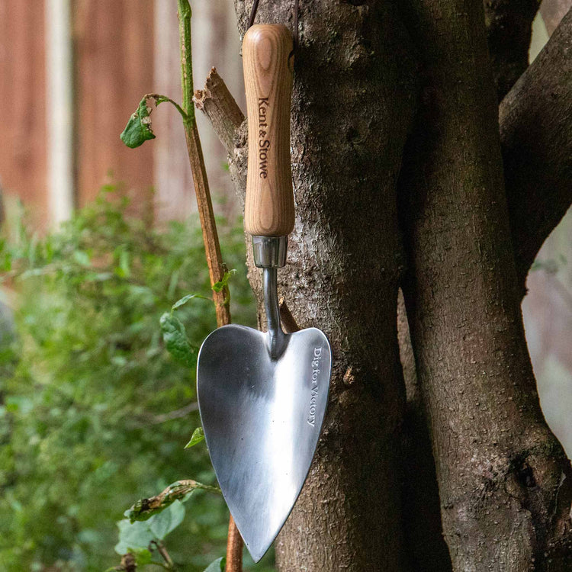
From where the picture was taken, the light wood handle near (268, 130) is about 54.3 cm away.
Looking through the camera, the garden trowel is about 60.5 cm away.
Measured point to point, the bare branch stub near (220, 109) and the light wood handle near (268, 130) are 9.4 cm apart.
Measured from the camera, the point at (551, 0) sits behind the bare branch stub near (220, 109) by 12.1 cm.
